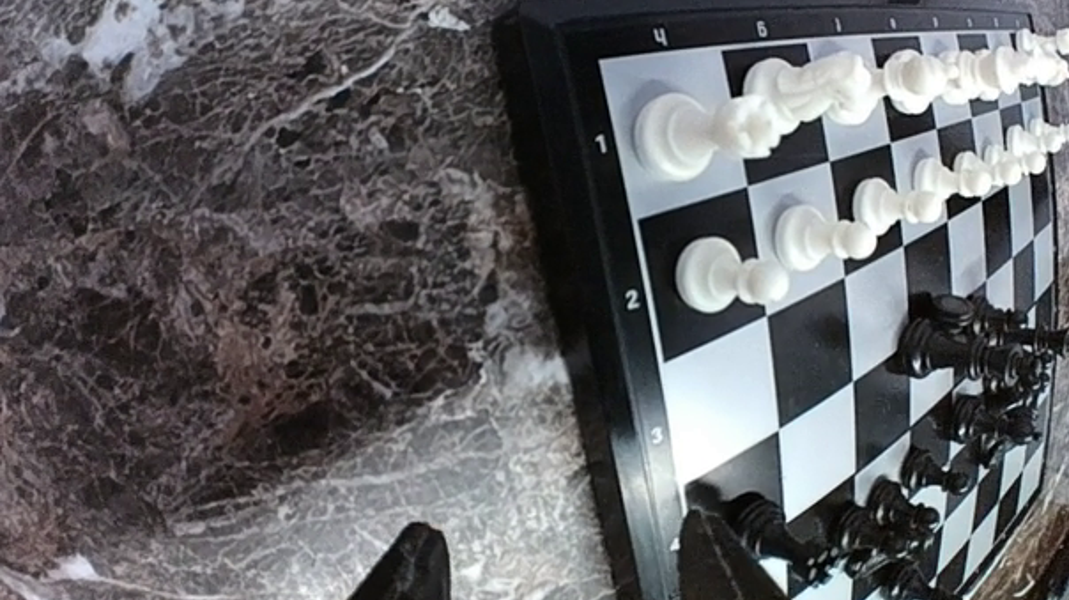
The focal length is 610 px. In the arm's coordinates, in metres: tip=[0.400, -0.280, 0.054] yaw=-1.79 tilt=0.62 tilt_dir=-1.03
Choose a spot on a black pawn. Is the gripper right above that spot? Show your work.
Black pawn: pixel (922, 471)
Where the gripper would land: (484, 470)
Gap right in the image ≈ 0.144 m
Gap up in the image ≈ -0.032 m
Image right, in the arm's axes = (cos(yaw), sin(yaw)) = (cos(-1.79), sin(-1.79)) = (-0.217, -0.976)
Image up, in the arm's axes = (-sin(yaw), cos(yaw)) = (0.976, -0.217)
Move = gap right × image right + gap up × image up = 0.144 × (-0.217, -0.976) + (-0.032) × (0.976, -0.217) = (-0.062, -0.134) m
Target = tip + move = (0.400, -0.280) + (-0.062, -0.134) = (0.338, -0.414) m
Distance to move = √((-0.062)² + (-0.134)²) = 0.148 m
Lined up (within 0.02 m)? 0.148 ≥ 0.02, so no
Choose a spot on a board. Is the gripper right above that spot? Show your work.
Board: pixel (781, 400)
Where the gripper would land: (484, 470)
Gap right in the image ≈ 0.073 m
Gap up in the image ≈ 0.008 m
Image right, in the arm's axes = (cos(yaw), sin(yaw)) = (cos(-1.79), sin(-1.79)) = (-0.217, -0.976)
Image up, in the arm's axes = (-sin(yaw), cos(yaw)) = (0.976, -0.217)
Move = gap right × image right + gap up × image up = 0.073 × (-0.217, -0.976) + 0.008 × (0.976, -0.217) = (-0.008, -0.073) m
Target = tip + move = (0.400, -0.280) + (-0.008, -0.073) = (0.392, -0.353) m
Distance to move = √((-0.008)² + (-0.073)²) = 0.073 m
Lined up (within 0.02 m)? 0.073 ≥ 0.02, so no
